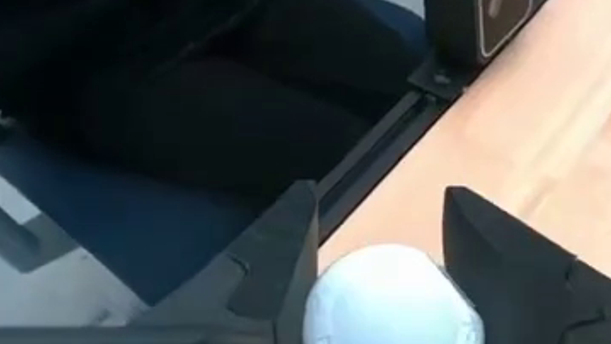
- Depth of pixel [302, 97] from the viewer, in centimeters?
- ~59.0 centimeters
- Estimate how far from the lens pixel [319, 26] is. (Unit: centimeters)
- ~63.3 centimeters
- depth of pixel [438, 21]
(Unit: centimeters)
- ~22.8 centimeters
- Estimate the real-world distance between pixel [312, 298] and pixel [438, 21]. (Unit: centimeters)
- ~17.3 centimeters
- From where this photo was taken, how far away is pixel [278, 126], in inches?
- ~22.4 inches
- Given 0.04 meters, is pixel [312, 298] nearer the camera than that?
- No
